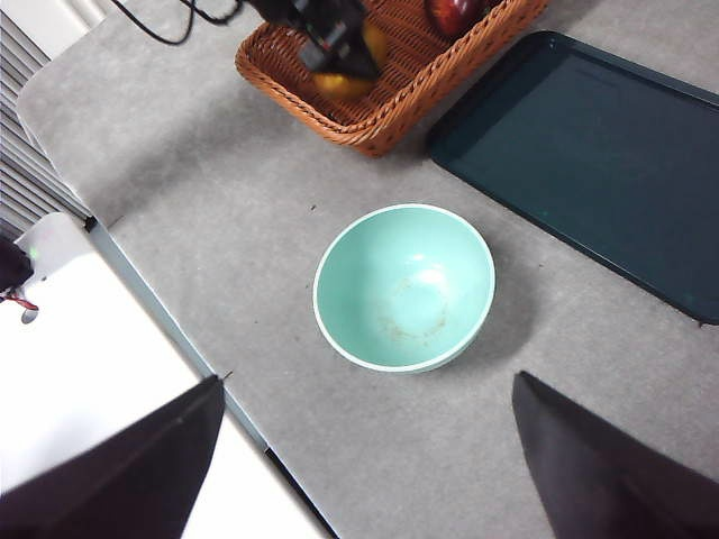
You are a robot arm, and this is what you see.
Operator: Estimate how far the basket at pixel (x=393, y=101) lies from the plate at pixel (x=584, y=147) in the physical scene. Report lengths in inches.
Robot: 6.0in.
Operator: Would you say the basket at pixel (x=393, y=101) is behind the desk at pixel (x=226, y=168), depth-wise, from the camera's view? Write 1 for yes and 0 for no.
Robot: 0
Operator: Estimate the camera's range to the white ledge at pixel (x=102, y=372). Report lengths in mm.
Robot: 426mm.
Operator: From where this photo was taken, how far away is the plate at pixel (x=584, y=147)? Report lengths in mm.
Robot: 395mm.
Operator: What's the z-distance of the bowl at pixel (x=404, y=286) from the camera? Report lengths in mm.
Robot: 385mm.
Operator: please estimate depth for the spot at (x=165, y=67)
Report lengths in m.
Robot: 0.598m.
